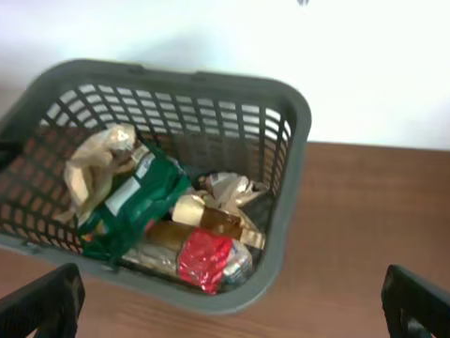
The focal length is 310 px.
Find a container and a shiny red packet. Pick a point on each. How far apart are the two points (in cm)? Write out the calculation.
Container: pixel (227, 122), depth ≈ 49.8 cm
Shiny red packet: pixel (208, 247), depth ≈ 47.4 cm
Gap across the image ≈ 19.9 cm
Depth gap = 49.8 − 47.4 = 2.4 cm
Straight-line distance = √(gap across the image² + depth gap²) = √(19.9² + 2.4²) = 20.0 cm
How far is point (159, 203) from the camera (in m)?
0.454
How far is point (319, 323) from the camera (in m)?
0.511
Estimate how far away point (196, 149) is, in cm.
59.1
